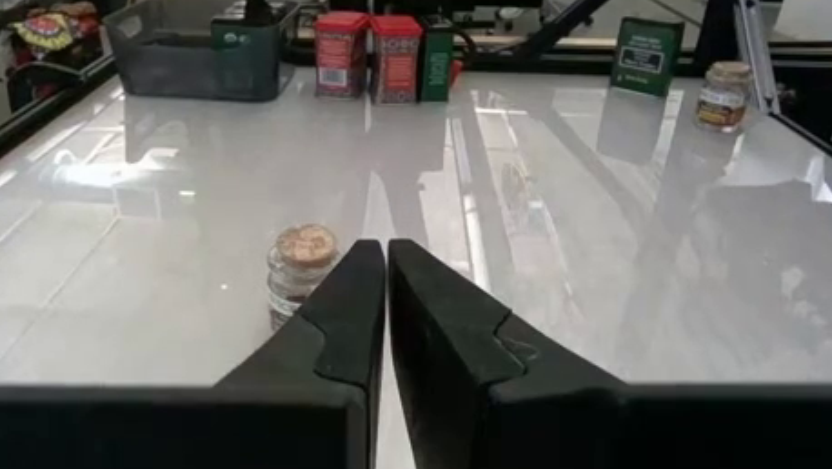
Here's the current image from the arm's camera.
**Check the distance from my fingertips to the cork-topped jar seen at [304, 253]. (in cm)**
17.6 cm.

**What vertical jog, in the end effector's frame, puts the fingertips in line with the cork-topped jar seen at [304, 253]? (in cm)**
8.3 cm down.

